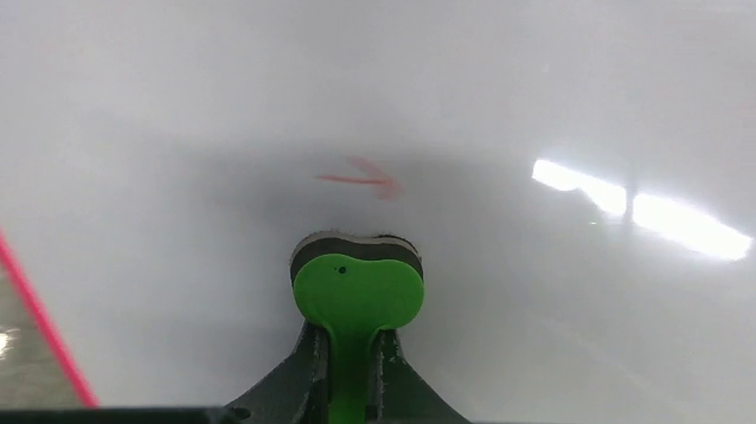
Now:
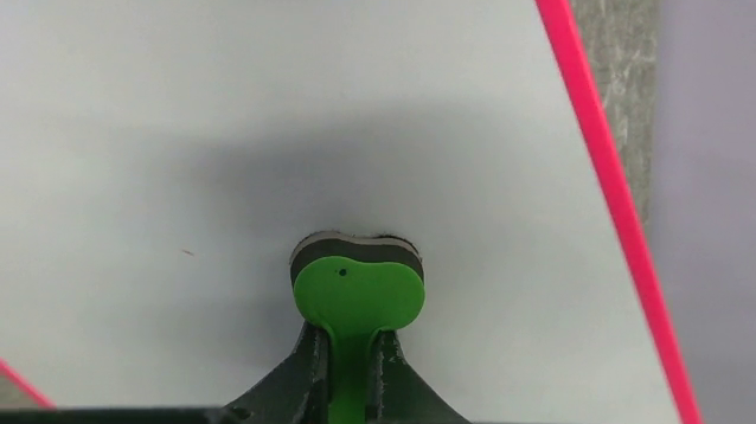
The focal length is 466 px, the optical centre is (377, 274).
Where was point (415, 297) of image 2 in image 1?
moved
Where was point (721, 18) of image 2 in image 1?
out of view
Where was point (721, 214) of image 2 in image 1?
out of view
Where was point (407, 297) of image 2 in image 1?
moved
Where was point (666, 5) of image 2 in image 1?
out of view
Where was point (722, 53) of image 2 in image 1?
out of view
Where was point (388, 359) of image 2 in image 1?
on the gripper
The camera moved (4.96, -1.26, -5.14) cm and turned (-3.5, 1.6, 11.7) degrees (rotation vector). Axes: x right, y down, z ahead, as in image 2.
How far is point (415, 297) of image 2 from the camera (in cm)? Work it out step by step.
Same point in image 1: it moved, so can't triangulate
Depth: about 12.3 cm
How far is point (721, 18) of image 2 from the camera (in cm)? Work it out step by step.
Same point in image 1: out of view, so can't triangulate
Depth: about 52.9 cm
